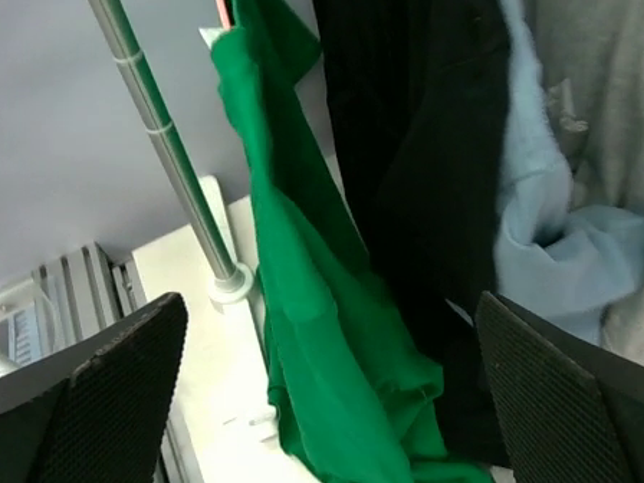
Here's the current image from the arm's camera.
How much depth separates point column 166, row 328 from point column 344, row 95? Answer in a sentence.
Point column 344, row 95 sits deeper in the scene than point column 166, row 328, by 451 mm.
In three-dimensional space, how far apart are point column 344, row 95 and point column 446, row 444? Reply in plain English.
Straight-line distance, point column 344, row 95 to point column 446, row 444: 349 mm.
What depth would a depth sensor at the camera report for point column 292, row 227? Answer in a sentence.
From the look of it, point column 292, row 227 is 253 mm from the camera.
Report the point-to-point distance between point column 42, row 479 and point column 190, row 216. Answer in a sentence.
The real-world distance between point column 42, row 479 and point column 190, row 216 is approximately 471 mm.
Depth to point column 217, row 339, please. Answer in a sentence.
From the look of it, point column 217, row 339 is 624 mm from the camera.
Which lies at a shorter distance from the camera: point column 42, row 479 or point column 190, row 216? Answer in a sentence.
Between point column 190, row 216 and point column 42, row 479, the nearer to the camera turns out to be point column 42, row 479.
Using depth, how far is point column 217, row 339 from point column 292, row 227? Reply in plain English.
Straight-line distance, point column 217, row 339 to point column 292, row 227: 401 mm.
Tell me if point column 446, row 444 is beyond 1000 mm from the camera. Write 1 for yes and 0 for no.
0
